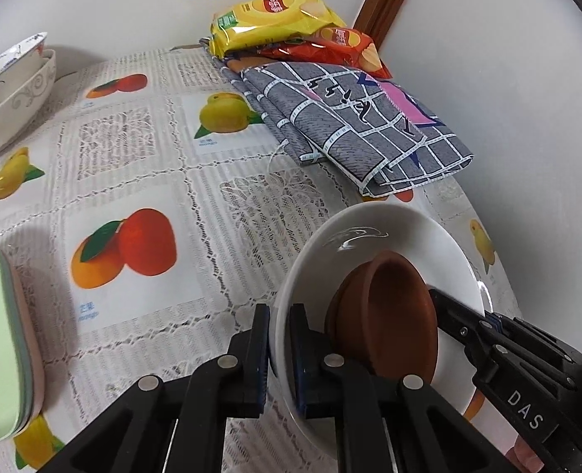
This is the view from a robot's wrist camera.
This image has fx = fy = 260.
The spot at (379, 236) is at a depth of 13 cm.
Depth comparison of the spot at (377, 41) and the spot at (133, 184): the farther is the spot at (377, 41).
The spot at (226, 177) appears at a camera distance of 20 cm.
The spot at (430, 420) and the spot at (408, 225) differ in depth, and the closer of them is the spot at (430, 420).
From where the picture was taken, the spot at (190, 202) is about 18 cm away.
